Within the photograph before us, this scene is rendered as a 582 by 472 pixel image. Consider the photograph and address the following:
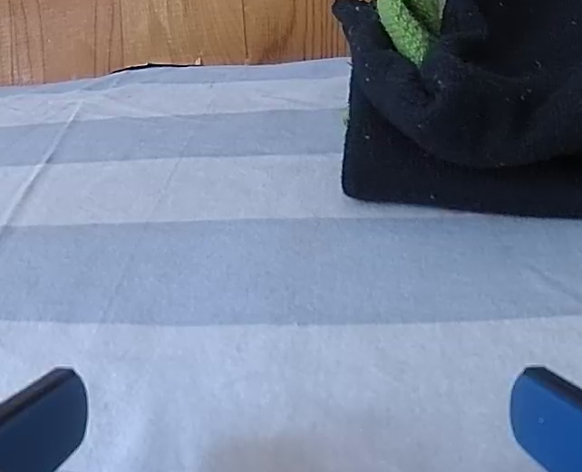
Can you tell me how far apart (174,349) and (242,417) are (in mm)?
38

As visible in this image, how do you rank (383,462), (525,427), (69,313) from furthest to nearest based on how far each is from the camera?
(69,313) → (383,462) → (525,427)

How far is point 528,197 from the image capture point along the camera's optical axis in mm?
258

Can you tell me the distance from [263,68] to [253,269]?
0.791 feet

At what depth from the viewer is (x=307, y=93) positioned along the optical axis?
39.8cm

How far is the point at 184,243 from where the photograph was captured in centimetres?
26.3

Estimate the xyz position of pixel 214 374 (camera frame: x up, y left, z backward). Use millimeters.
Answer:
(-42, 23, -199)

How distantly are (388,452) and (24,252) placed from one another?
172mm

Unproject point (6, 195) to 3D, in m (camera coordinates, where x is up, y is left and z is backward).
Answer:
(0.019, 0.138, -0.308)

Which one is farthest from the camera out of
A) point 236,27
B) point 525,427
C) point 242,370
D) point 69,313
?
point 236,27

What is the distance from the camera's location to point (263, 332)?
0.702 feet

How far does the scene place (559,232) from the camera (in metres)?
0.252

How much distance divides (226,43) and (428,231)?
276 mm

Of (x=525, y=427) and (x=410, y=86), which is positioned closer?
(x=525, y=427)

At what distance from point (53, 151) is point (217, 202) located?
4.67 inches

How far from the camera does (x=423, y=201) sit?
0.271 meters

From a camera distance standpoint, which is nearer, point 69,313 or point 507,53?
point 69,313

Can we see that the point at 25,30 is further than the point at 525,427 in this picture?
Yes

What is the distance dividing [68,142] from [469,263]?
9.05 inches

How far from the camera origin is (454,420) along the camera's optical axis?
0.581ft

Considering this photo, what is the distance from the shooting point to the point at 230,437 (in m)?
0.177

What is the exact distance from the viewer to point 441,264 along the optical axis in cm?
24.0

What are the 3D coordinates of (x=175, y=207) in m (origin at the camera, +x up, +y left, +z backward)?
(0.012, 0.049, -0.287)
